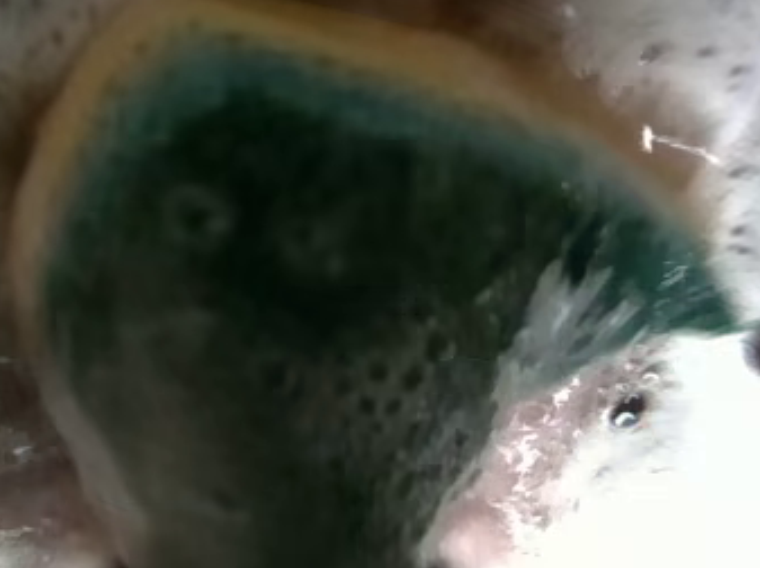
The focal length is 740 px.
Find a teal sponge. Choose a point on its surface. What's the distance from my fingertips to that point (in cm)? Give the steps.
Where the fingertips would meet: at (270, 518), depth ~ 9.5 cm
Teal sponge: at (341, 303), depth ~ 6.3 cm
Forward = object depth - fingertip depth = 6.3 - 9.5 = -3.2 cm
Right of the fingertips ~ 0.6 cm
Down from the fingertips ~ -3.0 cm
Straight-line distance = sqrt(forward**2 + right**2 + down**2) = sqrt((-3.2)**2 + 0.6**2 + (-3.0)**2) = 4.4 cm
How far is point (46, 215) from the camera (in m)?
0.063
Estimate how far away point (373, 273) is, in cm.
6.3
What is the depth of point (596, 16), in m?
0.065
